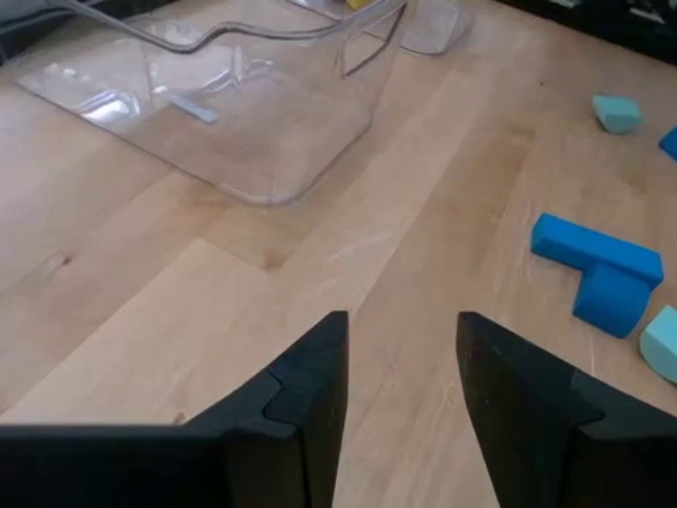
**Question:** what is distance of the spot at (81, 371) to the camera
I need it in mm.
**Answer:** That's 190 millimetres.

**Question:** Quick one: depth of the spot at (360, 43), in mm?
**Answer:** The camera is 234 millimetres from the spot at (360, 43).

**Question:** camera-to-spot at (413, 106) minus camera-to-spot at (182, 205), in mm?
**Answer:** Roughly 110 millimetres.

**Question:** Determine the distance from the spot at (263, 124) to the spot at (413, 106). I need it in mm.
**Answer:** It comes to 128 millimetres.

**Question:** Estimate the camera's range to the spot at (625, 453). I need it in mm.
**Answer:** The spot at (625, 453) sits about 46 millimetres away.

**Question:** Which one is farther, camera-wise: the spot at (643, 453) or the spot at (263, 124)?
**Answer:** The spot at (263, 124) is deeper.

**Question:** how far apart the spot at (360, 43) and the spot at (643, 453)
I need it in mm.
**Answer:** The distance is about 230 millimetres.

